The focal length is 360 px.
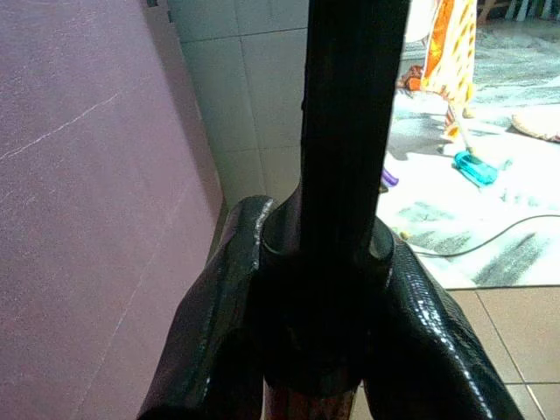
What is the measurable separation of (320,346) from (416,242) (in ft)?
3.927

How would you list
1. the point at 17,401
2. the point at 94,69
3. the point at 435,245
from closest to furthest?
the point at 17,401 < the point at 94,69 < the point at 435,245

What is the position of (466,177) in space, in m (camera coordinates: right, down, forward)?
(0.746, -0.124, 1.442)

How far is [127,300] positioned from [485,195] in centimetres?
135.2

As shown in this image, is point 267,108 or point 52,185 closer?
point 52,185

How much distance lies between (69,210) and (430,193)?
132.1cm

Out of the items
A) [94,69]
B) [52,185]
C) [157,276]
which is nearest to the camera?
[52,185]

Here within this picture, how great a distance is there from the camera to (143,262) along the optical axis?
0.382 metres

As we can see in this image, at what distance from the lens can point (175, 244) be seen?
1.528 ft

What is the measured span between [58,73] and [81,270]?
0.530 feet

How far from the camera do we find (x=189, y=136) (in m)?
0.566

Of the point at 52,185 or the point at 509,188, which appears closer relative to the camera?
the point at 52,185

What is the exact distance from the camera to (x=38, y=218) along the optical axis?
256mm

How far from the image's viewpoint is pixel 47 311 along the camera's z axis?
0.836 ft

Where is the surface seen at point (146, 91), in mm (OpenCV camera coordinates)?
(-165, -142, 436)

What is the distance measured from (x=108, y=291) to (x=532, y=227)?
129.9 cm

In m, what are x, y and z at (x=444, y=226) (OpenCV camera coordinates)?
(0.560, 0.063, 1.227)

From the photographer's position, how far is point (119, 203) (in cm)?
35.3

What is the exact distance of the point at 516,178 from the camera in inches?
54.89

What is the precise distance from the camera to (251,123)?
2.519 ft

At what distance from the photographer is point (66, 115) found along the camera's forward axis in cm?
29.5

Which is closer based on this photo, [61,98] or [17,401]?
[17,401]

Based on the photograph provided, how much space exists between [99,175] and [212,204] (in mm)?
314
